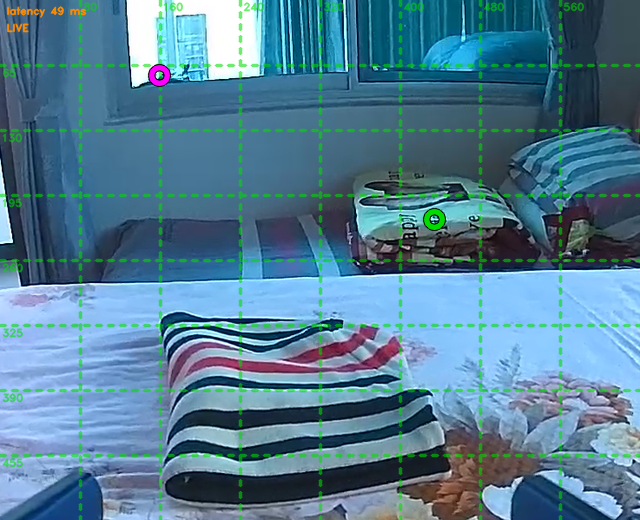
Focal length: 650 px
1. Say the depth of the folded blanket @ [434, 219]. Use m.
1.76 m
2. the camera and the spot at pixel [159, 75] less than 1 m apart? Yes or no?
no
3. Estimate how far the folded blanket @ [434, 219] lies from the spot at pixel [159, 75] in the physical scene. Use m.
1.26 m
